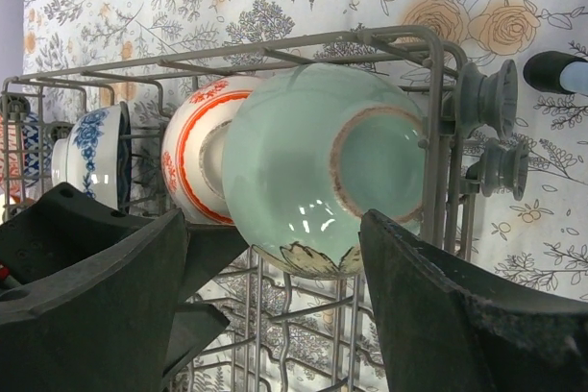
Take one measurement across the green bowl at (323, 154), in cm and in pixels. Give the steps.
True size ≈ 10.3 cm
Edge pixels: (314, 279), (331, 64)
Apparent size = sqrt((331 - 314)^2 + (279 - 64)^2) = 216 px
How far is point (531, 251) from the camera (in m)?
0.220
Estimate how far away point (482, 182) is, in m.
0.197
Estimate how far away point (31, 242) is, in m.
0.215
